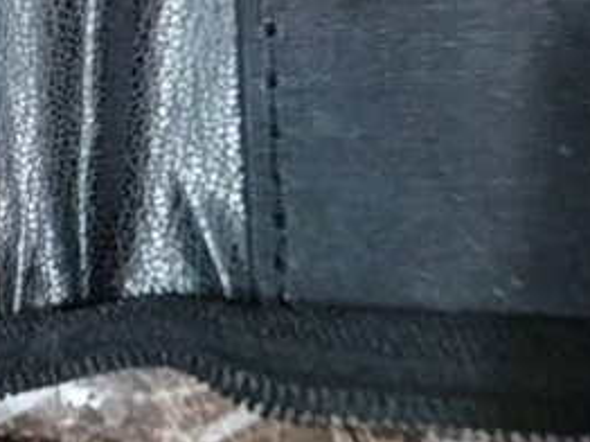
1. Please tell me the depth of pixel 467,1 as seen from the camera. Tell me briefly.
I'd estimate 8.1 cm.
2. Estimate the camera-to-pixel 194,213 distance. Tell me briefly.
Somewhere near 8.6 cm.
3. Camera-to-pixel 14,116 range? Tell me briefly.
8.4 cm, roughly.
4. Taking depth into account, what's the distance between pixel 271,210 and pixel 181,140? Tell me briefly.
Somewhere around 1.3 cm.
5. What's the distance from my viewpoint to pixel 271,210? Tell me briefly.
It's 8.5 cm away.
